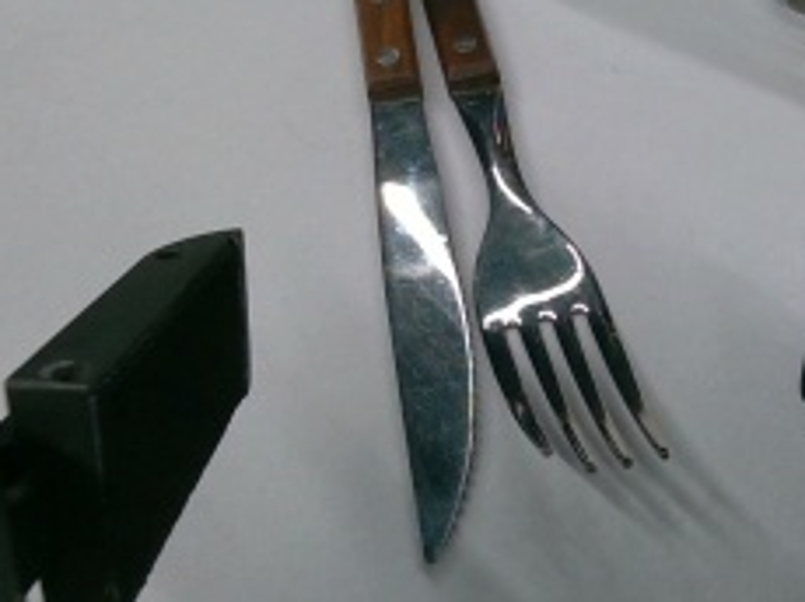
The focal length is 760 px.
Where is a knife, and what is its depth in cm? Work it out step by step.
Position in the image: (421, 271)
Edge pixels: (380, 229), (446, 221)
Apparent size = sqrt((446 - 380)**2 + (229 - 221)**2) = 66 px
Physical size ~ 1.4 cm
Depth = focal length * physical size / apparent size = 760 * 1.4 / 66 = 16.1 cm
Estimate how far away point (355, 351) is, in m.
0.143
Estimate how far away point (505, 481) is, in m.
0.123
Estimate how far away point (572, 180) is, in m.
0.166
